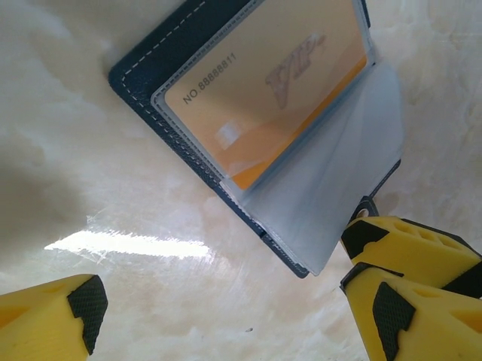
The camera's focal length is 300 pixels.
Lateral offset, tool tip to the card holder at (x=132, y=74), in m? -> 0.034 metres to the left
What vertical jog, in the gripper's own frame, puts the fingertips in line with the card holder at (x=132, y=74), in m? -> 0.062 metres up
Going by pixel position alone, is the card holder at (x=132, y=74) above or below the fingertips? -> Above
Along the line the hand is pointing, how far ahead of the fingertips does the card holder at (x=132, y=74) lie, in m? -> Roughly 0.031 metres
